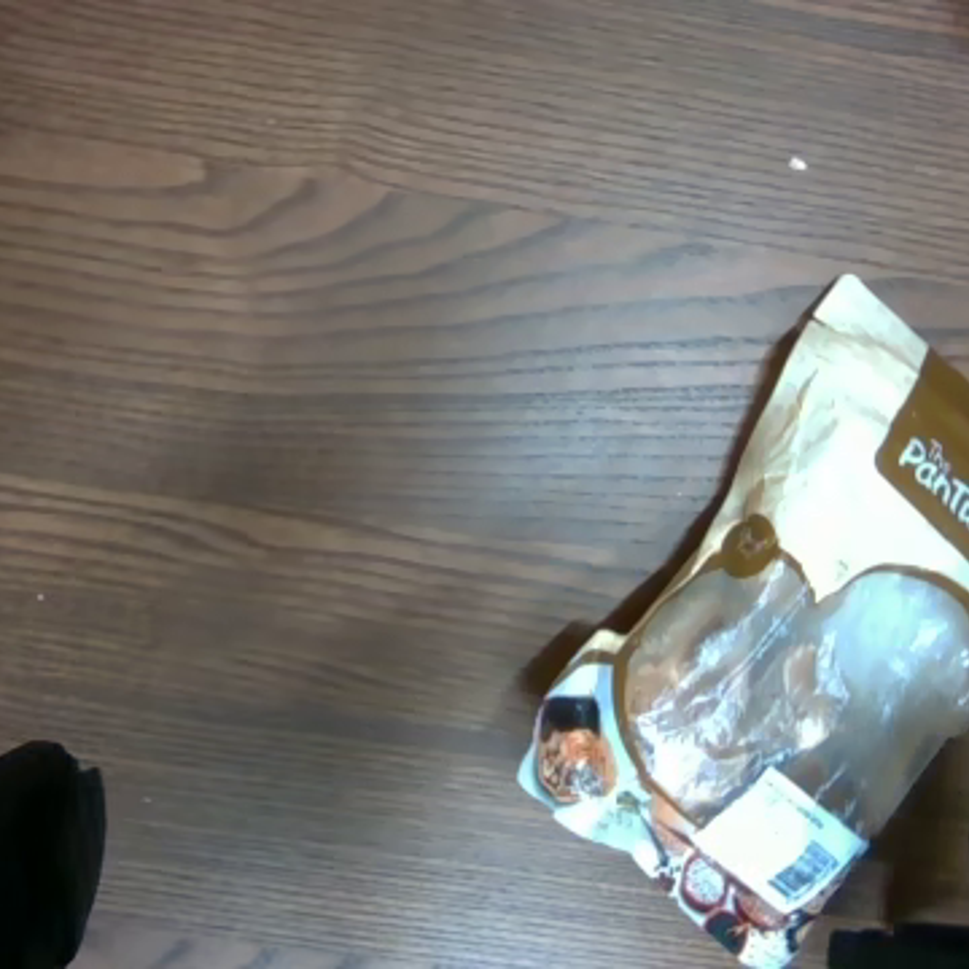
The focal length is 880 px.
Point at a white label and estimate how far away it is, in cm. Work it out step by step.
Location: (784, 846)
Endpoints: (745, 883), (814, 801)
Span in pixels = sqrt((814 - 745)^2 + (883 - 801)^2) = 107 px
Real span ≈ 3.8 cm
Distance from the camera = focal length * real span / span in pixels = 880 * 3.8 / 107 = 31.3 cm
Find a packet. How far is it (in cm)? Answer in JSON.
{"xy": [921, 547], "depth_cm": 30.9}
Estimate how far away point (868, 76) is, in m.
0.334
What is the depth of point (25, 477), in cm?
31.6
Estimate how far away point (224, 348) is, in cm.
32.0
